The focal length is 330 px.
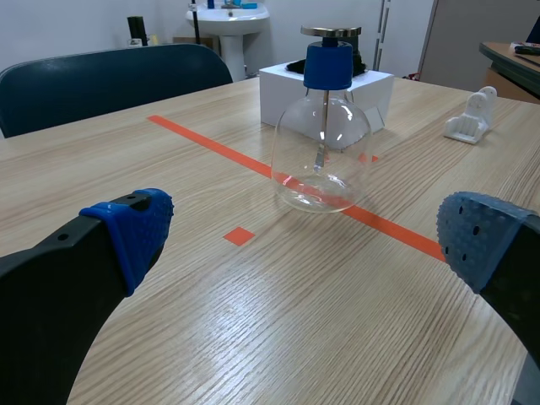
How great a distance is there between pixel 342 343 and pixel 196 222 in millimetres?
162

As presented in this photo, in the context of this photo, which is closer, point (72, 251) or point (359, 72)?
point (72, 251)

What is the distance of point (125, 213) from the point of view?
84 mm

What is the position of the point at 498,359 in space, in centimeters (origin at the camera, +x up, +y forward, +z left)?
(-8.9, 19.2, -13.2)

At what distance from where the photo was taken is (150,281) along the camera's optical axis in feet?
0.780

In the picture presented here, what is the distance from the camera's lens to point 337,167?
271mm

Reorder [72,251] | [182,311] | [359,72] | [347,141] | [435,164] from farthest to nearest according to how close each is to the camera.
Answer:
[359,72] > [435,164] > [347,141] > [182,311] > [72,251]

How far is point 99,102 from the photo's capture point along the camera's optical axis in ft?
1.810

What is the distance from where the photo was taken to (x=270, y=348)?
196 mm

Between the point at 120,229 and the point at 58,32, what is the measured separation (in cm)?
160.7

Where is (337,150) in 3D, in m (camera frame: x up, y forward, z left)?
(0.046, 0.266, -0.051)

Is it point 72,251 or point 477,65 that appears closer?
point 72,251

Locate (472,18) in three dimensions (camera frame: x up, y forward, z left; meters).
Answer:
(1.153, 1.985, -1.209)

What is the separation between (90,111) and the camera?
1.778 ft

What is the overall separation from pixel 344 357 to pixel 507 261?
135 millimetres

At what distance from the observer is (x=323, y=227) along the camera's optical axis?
0.293 meters

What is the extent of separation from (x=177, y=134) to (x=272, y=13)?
216.4 centimetres

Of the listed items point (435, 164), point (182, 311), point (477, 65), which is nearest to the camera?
point (182, 311)

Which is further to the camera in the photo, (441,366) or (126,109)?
(126,109)

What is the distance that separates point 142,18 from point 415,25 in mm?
1586

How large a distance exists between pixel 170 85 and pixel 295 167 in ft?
1.516

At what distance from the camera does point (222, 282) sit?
23.9 cm

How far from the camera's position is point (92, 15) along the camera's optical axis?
1474 millimetres
